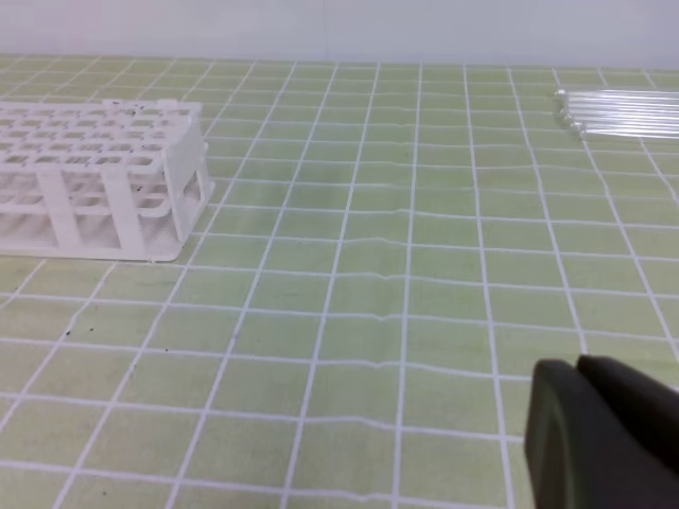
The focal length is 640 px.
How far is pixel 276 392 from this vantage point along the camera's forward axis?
1.053 feet

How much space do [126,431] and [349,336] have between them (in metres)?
0.123

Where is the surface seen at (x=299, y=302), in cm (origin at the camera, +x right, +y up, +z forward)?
(-1.7, -1.8, 37.8)

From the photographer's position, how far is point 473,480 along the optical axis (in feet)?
0.909

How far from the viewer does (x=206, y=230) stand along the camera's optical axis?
1.464 ft

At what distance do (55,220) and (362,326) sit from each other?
20.2 cm

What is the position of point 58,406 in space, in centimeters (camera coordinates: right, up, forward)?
(-13.1, -6.5, 31.6)

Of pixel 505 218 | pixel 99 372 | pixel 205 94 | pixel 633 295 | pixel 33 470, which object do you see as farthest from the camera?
pixel 205 94

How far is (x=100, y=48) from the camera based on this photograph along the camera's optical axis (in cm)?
77.3

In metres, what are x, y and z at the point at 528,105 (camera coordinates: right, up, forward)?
(0.191, 0.159, 0.616)

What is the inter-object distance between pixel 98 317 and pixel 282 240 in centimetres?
12.8

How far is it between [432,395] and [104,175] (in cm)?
22.4

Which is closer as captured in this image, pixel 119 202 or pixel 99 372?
pixel 99 372

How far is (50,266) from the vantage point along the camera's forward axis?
41.3 cm

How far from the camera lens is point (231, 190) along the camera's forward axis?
49.2cm

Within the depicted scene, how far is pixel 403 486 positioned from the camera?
0.903 feet

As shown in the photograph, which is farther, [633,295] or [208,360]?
[633,295]

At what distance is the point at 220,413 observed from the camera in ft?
1.021

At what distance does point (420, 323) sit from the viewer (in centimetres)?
36.0

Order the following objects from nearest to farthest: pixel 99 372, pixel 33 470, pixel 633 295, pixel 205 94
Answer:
1. pixel 33 470
2. pixel 99 372
3. pixel 633 295
4. pixel 205 94

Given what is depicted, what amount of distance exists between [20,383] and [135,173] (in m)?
0.131

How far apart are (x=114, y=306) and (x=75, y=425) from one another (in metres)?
0.089

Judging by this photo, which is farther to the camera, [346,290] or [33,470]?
[346,290]
